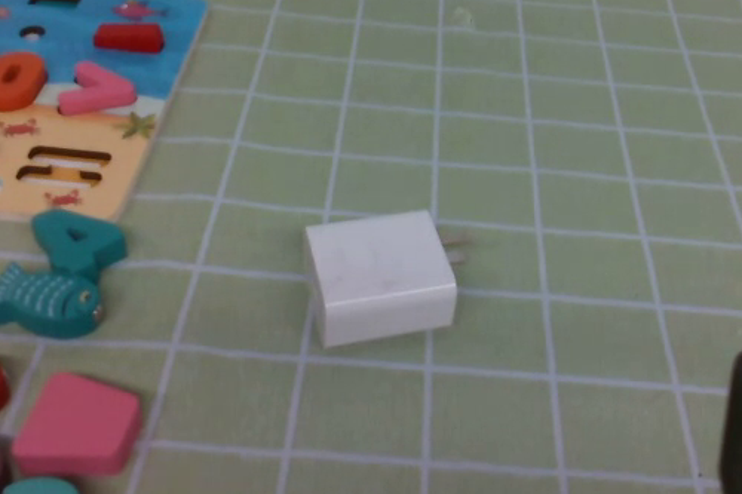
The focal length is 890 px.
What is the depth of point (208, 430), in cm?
27.1
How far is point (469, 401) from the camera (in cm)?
28.8
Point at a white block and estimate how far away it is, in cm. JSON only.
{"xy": [382, 275], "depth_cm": 29.4}
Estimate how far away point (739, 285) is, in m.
0.34
